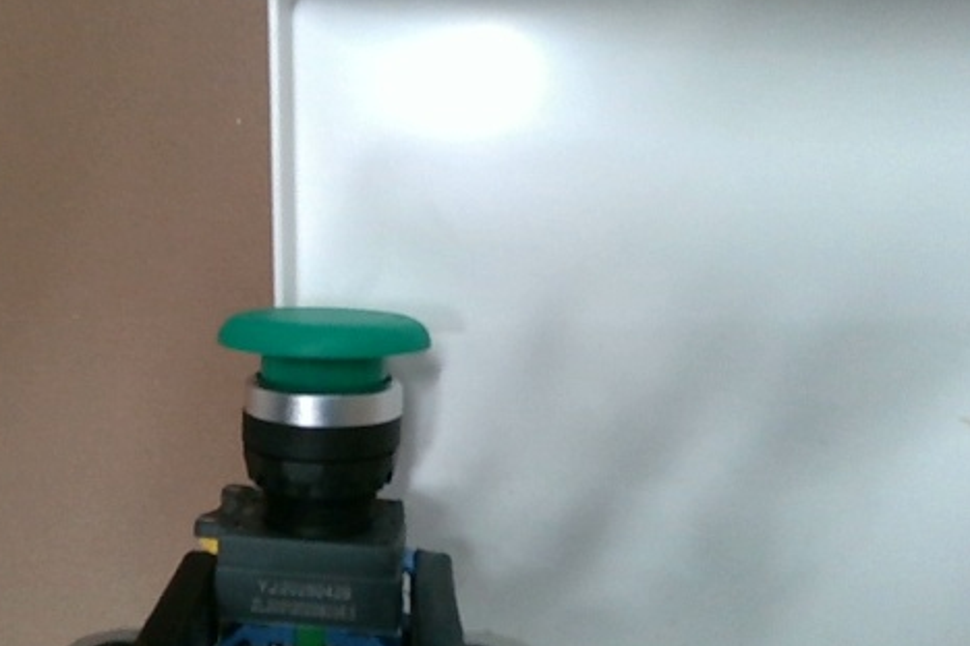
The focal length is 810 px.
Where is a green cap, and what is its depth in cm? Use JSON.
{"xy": [318, 348], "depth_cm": 14.9}
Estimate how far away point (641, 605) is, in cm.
18.5
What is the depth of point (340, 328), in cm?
15.1
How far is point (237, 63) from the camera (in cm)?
20.7
